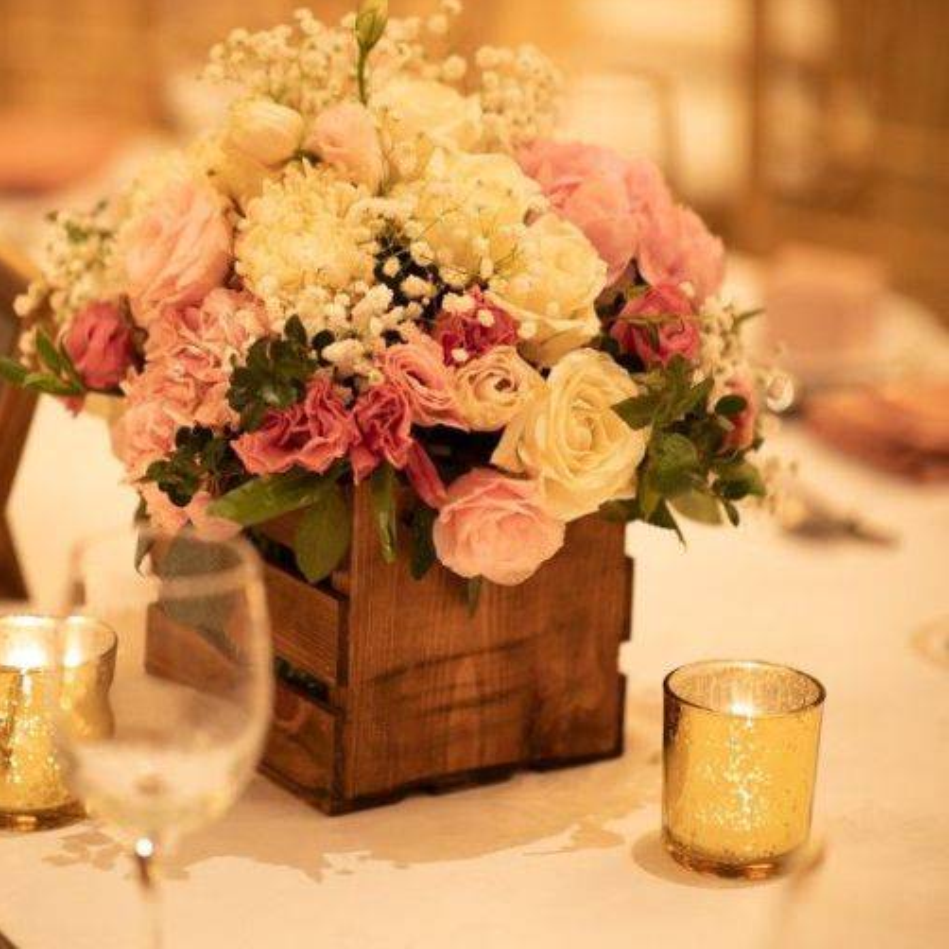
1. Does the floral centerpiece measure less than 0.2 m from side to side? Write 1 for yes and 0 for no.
0
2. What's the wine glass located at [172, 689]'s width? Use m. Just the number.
0.07
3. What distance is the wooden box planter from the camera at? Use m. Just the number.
1.31
